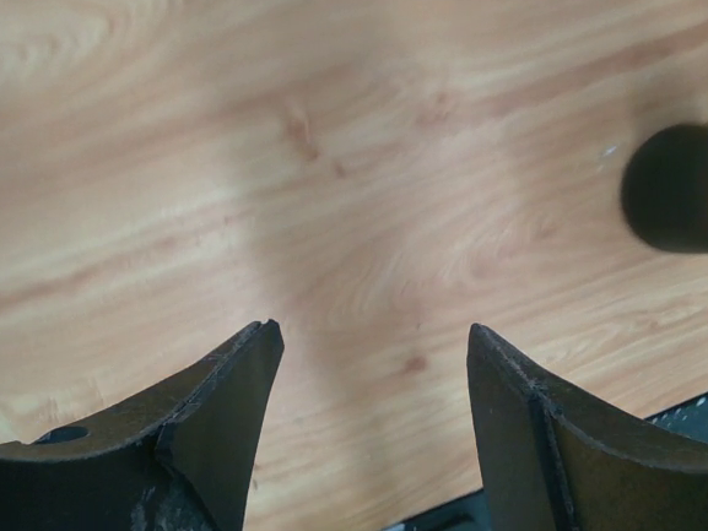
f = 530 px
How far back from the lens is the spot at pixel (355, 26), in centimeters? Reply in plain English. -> Looking through the camera, the spot at pixel (355, 26) is about 32cm away.
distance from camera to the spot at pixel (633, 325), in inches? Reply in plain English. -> The spot at pixel (633, 325) lies at roughly 15in from the camera.
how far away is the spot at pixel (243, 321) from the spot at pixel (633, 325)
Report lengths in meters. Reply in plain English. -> The spot at pixel (633, 325) and the spot at pixel (243, 321) sit about 0.28m from each other.
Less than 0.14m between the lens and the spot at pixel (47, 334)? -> No
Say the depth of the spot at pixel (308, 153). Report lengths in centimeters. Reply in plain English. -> From the viewpoint of this photo, the spot at pixel (308, 153) is 33cm away.
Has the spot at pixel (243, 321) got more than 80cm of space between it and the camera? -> No
